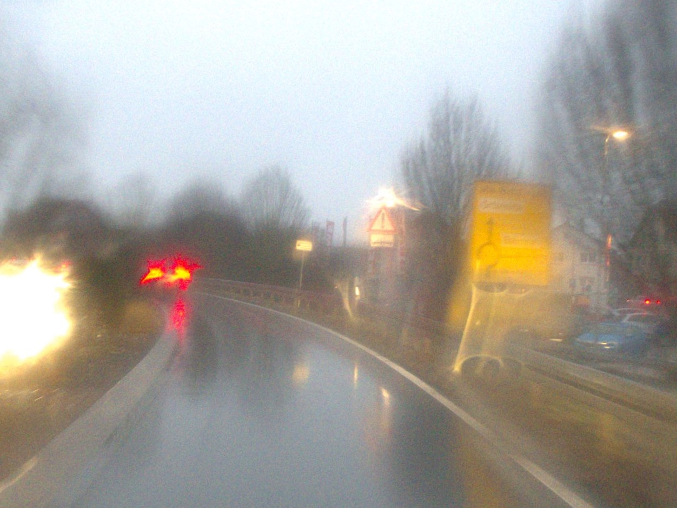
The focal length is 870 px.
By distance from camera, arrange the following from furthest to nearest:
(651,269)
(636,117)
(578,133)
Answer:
(578,133) > (651,269) > (636,117)

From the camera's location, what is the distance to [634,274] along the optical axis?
1405 cm

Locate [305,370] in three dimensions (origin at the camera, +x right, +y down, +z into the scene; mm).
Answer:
(-1241, 4196, 32838)

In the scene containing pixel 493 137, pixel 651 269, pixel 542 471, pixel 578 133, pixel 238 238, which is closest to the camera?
pixel 542 471

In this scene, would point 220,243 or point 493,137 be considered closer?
point 493,137

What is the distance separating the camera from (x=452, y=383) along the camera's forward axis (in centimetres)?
1234

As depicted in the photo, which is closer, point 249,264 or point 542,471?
point 542,471

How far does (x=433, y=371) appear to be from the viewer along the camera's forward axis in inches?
553

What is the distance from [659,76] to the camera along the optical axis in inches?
475

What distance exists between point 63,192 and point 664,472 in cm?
542

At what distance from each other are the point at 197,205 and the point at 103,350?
45807mm

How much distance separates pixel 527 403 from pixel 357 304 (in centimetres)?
1127

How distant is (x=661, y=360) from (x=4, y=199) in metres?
10.7

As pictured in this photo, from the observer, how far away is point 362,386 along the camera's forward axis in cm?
2156

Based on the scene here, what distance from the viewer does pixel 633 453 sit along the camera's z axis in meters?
7.51

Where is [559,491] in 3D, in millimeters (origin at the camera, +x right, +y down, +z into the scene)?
(1608, 1646, 6377)

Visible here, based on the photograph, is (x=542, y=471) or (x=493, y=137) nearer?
(x=542, y=471)

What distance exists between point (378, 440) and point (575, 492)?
16.3 meters

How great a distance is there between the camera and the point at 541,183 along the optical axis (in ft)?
50.3

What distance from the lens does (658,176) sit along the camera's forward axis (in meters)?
12.3

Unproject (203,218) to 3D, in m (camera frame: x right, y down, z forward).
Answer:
(-9.09, -2.26, 58.59)

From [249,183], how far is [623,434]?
138ft

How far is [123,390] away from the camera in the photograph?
9893mm
